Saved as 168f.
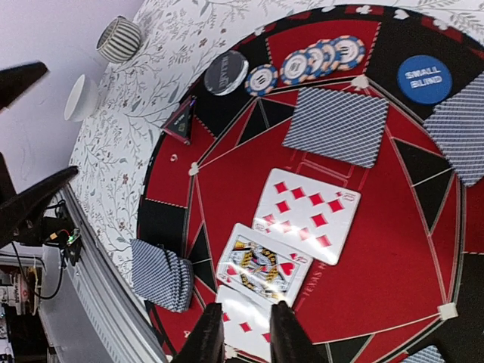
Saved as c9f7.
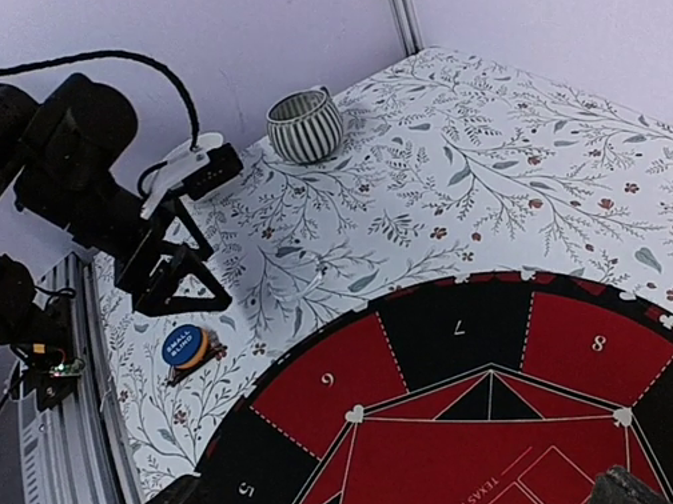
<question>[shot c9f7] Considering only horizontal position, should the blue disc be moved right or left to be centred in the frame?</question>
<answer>right</answer>
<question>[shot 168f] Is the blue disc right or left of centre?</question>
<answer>right</answer>
